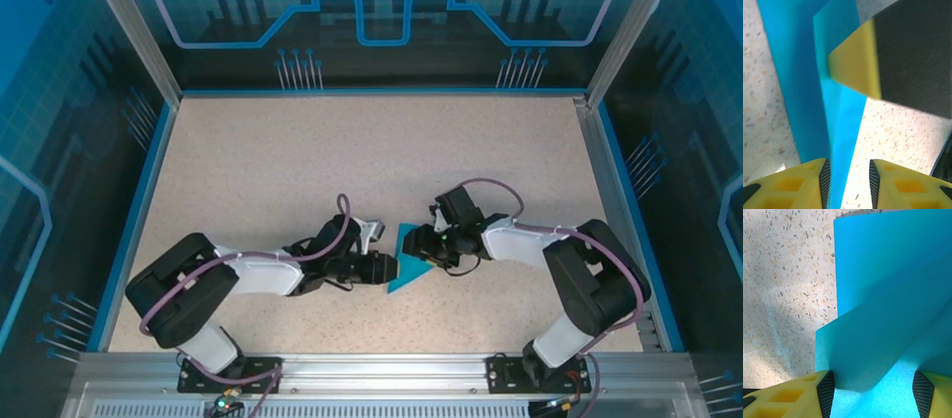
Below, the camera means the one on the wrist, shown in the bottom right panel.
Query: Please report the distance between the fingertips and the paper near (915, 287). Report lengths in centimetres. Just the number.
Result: 5.3
